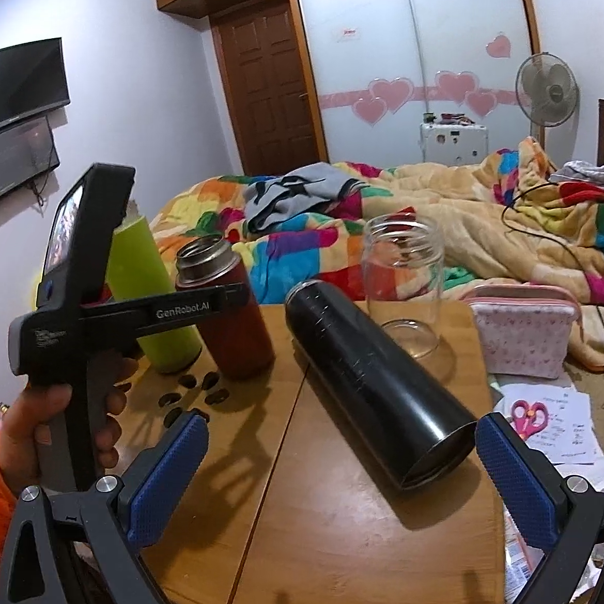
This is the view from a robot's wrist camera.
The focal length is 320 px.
Input: If the pink pouch @ [527, 330] is the reference, is the black flask @ [377, 382] farther from the camera or closer? Return JSON.
Output: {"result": "closer"}
Input: Centring the pink pouch @ [527, 330] horizontally in the frame: does it need to travel right or left? Return JSON.
Output: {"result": "left"}
Input: Is the black flask @ [377, 382] less broad than 13 centimetres? Return JSON.
Output: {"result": true}
